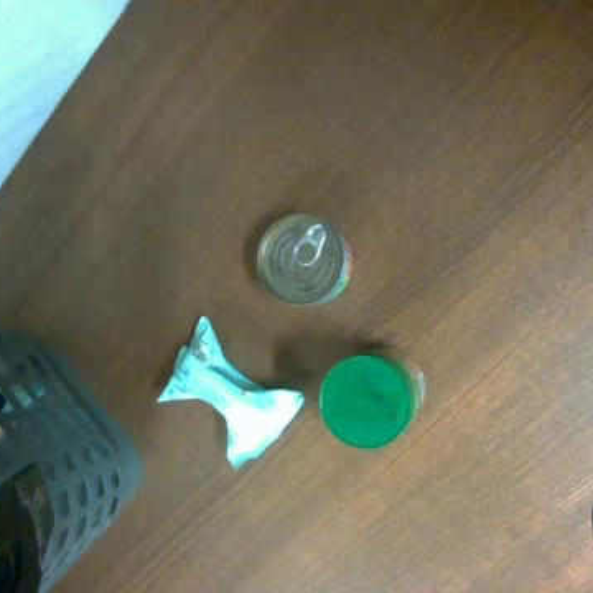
How much left-right adjustment before the fingers are lined up with the container located at (303, 249) (m)? A rough figure will do. Return JSON. Positive means left.
Answer: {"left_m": 0.02}
Check whether the green lid located at (369, 402) sits less than 0.7 m away from the jaw tips. Return JSON.
Answer: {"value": true}
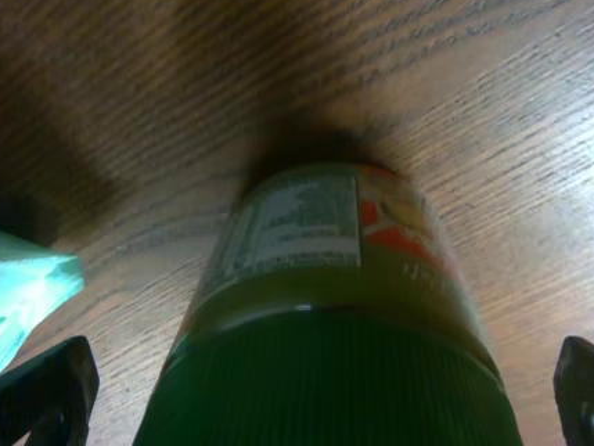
Check whether the container located at (330, 353) sits less than 0.06 m away from the jaw tips. Return JSON.
Answer: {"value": true}
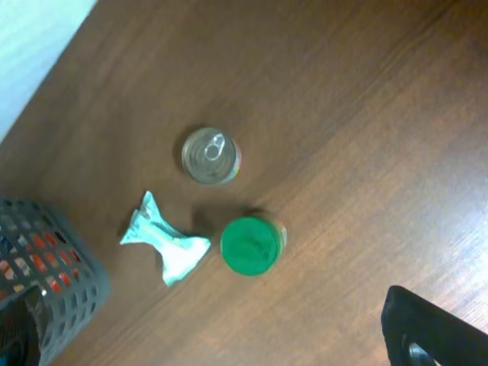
Check whether the green lid located at (252, 244) sits less than 0.2 m away from the jaw tips. Return JSON.
Answer: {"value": false}
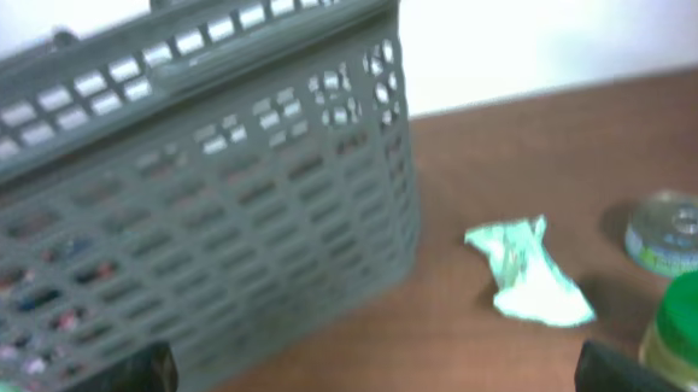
Check whether the container located at (680, 229) sits less than 0.9 m away from the jaw tips. Return JSON.
Answer: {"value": true}
